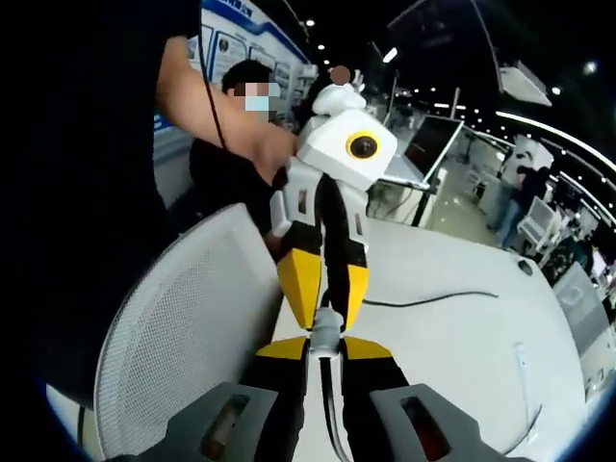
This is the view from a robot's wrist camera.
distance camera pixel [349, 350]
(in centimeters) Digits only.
8.8
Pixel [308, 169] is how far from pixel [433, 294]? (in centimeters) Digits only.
41.3
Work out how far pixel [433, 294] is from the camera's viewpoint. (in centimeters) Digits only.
40.6
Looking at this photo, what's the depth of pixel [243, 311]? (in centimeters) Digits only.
30.9
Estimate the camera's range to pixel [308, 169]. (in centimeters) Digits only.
16.0
